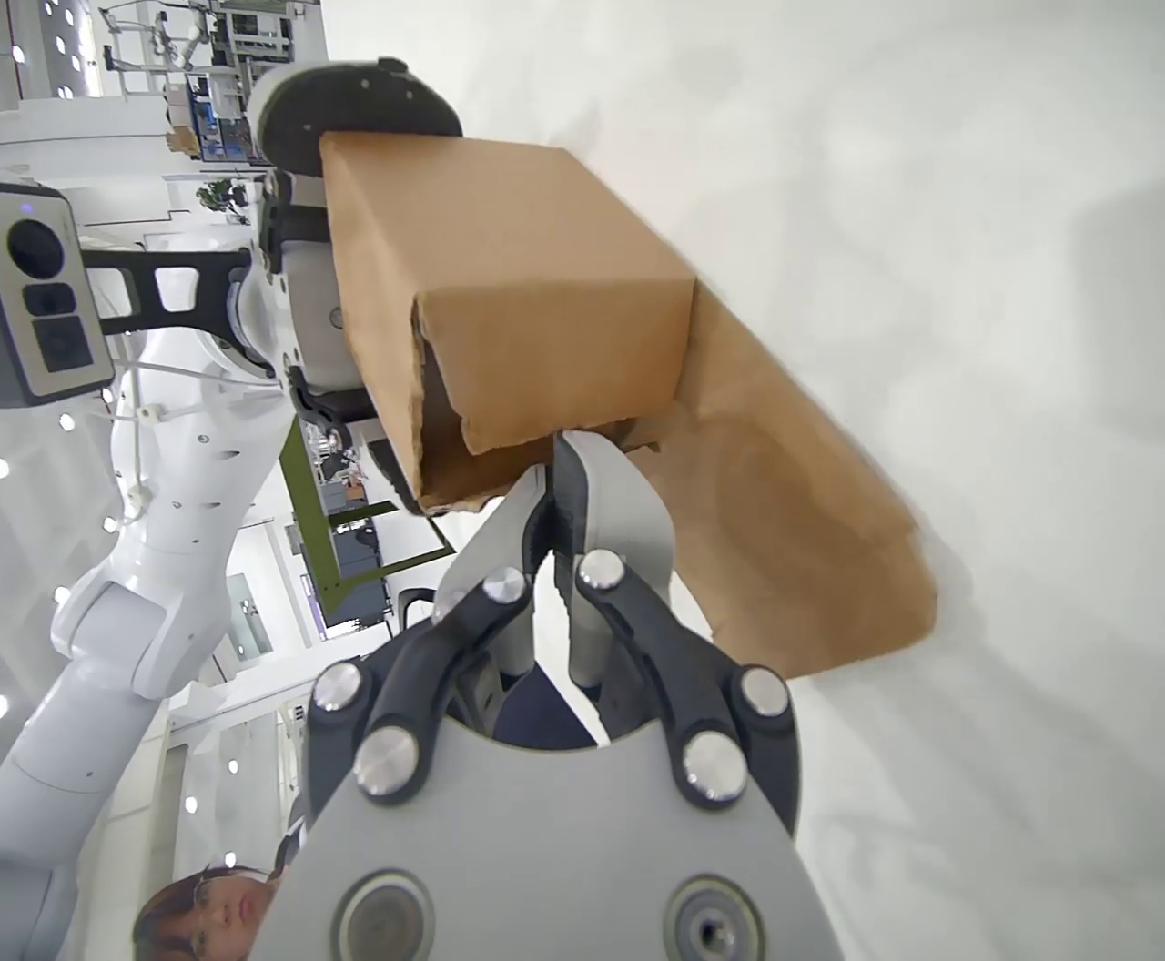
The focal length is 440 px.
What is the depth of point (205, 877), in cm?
67.3
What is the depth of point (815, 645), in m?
0.111
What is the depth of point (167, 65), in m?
3.816
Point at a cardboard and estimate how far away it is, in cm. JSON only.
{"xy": [511, 305], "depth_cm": 9.4}
